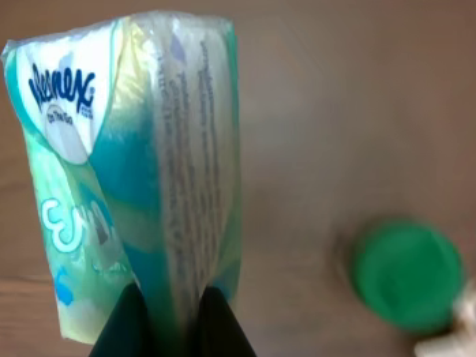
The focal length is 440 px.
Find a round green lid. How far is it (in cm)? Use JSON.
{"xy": [407, 270], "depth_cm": 27.7}
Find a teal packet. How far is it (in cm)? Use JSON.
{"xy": [123, 83], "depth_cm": 7.0}
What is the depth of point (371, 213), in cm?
35.6
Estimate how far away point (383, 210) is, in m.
0.355
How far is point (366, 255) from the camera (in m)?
0.290
